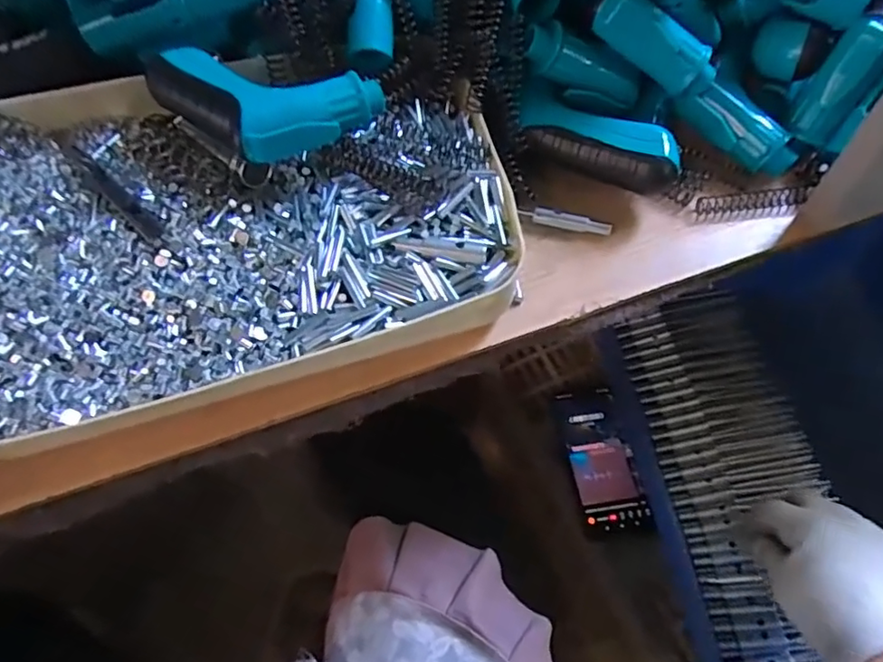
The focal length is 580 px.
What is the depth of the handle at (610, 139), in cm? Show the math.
Edge pixels: (519, 115), (680, 170)
Real size across the line of sight ≈ 10.8 cm
Size in pixels = √((680 - 519)² + (170 - 115)²) = 170 px
Depth = focal length × real size / size in pixels = 580 × 10.8 / 170 = 36.8 cm
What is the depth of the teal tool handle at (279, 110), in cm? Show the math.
Edge pixels: (146, 73), (384, 109)
Real size across the line of sight ≈ 14.2 cm
Size in pixels = √((384 - 146)² + (109 - 73)²) = 241 px
Depth = focal length × real size / size in pixels = 580 × 14.2 / 241 = 34.2 cm
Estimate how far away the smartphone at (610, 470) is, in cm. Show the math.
Edge pixels: (582, 393), (623, 532)
Real size across the line of sight ≈ 15.5 cm
Size in pixels = √((623 - 582)² + (532 - 393)²) = 145 px
Depth = focal length × real size / size in pixels = 580 × 15.5 / 145 = 62.0 cm
